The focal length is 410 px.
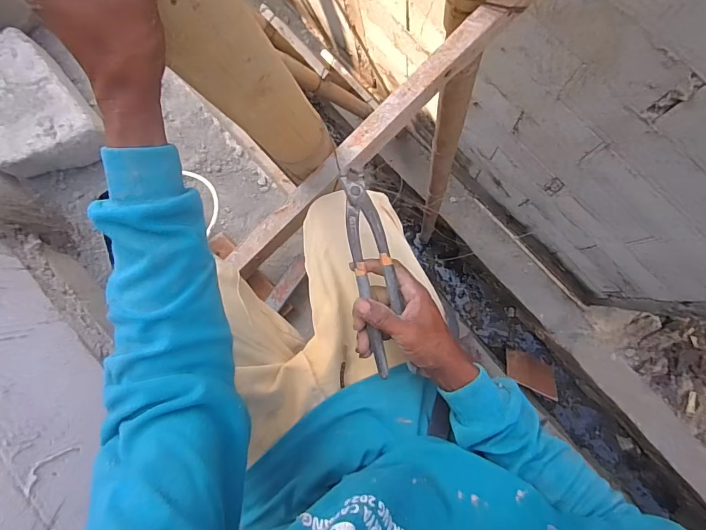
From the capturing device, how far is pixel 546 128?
136.0cm

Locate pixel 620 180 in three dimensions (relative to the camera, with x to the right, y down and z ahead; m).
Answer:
(0.804, -0.254, 1.241)

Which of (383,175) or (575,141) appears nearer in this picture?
(575,141)

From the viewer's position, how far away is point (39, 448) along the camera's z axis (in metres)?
0.47

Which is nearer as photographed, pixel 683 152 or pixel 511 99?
pixel 683 152

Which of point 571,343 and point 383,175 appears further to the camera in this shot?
point 383,175

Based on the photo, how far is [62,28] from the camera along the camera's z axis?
25.1 cm

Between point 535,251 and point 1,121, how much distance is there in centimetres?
233.0

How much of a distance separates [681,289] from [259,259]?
4.801 feet

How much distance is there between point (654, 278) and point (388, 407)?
1.49m

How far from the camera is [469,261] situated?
9.172ft

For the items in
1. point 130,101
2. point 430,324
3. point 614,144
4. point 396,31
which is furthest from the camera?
point 396,31

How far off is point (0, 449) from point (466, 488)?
489mm

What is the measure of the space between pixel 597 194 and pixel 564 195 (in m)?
0.19

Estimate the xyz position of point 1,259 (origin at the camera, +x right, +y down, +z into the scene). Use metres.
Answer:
(-0.545, -0.008, 0.639)

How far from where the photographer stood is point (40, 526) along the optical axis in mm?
416

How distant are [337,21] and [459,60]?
189.7 cm

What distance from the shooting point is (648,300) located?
5.440 ft

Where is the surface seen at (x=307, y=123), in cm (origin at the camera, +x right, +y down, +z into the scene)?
(-6.3, -19.8, 57.6)

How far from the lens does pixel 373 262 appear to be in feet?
1.44

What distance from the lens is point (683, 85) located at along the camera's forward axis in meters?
0.83

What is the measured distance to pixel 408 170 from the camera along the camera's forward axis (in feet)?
8.82

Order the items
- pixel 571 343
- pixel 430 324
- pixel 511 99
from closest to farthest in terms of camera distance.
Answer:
pixel 430 324 → pixel 511 99 → pixel 571 343
